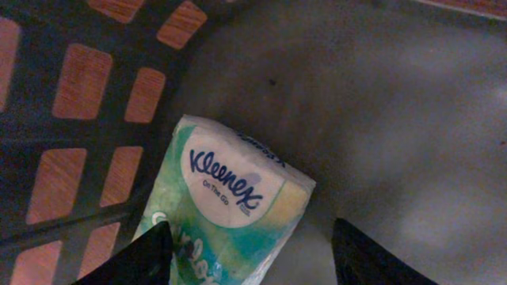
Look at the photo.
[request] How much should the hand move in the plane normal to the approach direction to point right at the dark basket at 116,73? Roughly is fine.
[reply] 5 centimetres left, 6 centimetres up.
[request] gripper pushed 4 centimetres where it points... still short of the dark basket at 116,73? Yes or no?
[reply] No.
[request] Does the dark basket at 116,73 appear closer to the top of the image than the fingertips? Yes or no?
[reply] Yes.
